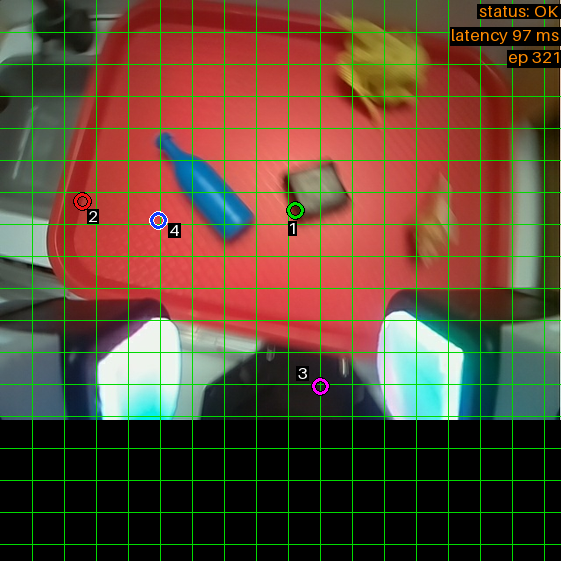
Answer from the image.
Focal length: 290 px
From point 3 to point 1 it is 15.7 cm.
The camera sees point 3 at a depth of 23.3 cm.
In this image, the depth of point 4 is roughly 28.5 cm.
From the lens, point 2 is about 28.8 cm away.
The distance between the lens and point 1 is 28.5 cm.
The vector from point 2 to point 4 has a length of 8.3 cm.
